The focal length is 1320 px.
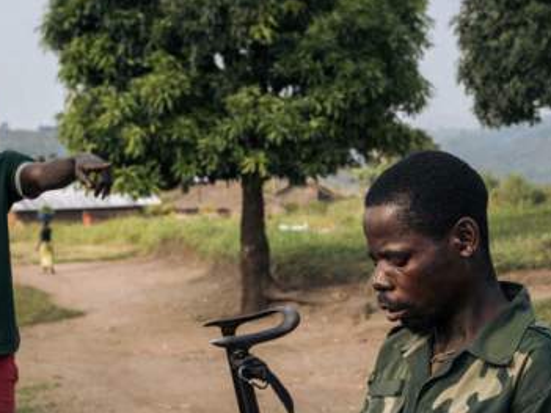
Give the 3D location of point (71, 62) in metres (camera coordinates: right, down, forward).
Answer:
(-2.59, -1.83, 17.01)

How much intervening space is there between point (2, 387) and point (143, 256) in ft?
79.5

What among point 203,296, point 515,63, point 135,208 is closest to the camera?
point 203,296

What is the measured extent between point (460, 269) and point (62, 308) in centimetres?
1693

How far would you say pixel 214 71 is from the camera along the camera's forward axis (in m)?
17.1

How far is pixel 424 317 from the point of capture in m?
2.45

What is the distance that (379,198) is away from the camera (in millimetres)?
2468

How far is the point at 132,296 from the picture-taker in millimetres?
20950

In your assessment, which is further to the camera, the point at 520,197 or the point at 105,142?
the point at 520,197

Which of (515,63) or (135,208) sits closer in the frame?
(515,63)

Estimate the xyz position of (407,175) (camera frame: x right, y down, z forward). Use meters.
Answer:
(0.25, -0.06, 2.47)

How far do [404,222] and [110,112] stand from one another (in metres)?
14.0

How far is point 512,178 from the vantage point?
105 ft

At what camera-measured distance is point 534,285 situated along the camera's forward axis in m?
16.4

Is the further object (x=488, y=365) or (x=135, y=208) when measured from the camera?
(x=135, y=208)

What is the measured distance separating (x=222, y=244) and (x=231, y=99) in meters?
7.79

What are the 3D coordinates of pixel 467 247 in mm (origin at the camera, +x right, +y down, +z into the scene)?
(356, 76, 2451)

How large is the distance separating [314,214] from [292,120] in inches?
813

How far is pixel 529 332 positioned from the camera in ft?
7.73

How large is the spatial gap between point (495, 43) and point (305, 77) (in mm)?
12602

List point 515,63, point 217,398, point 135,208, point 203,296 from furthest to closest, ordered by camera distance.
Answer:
point 135,208 > point 515,63 > point 203,296 > point 217,398

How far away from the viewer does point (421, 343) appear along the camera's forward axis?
257 cm

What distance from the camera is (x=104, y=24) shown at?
55.5ft
